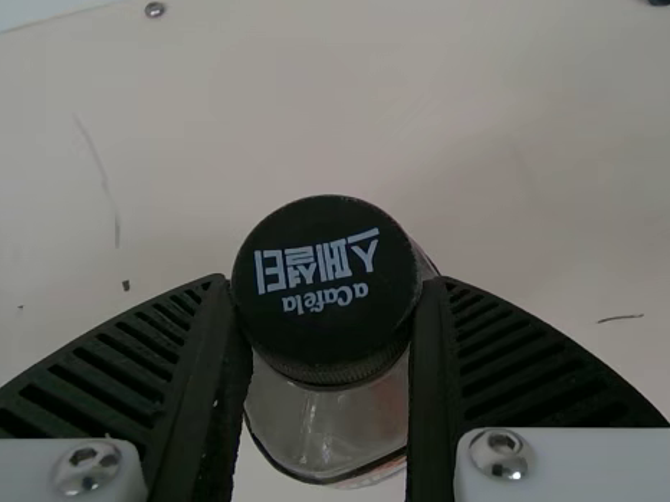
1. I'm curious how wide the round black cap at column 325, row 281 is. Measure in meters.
0.039 meters
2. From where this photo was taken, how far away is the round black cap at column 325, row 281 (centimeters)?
11.7 centimeters
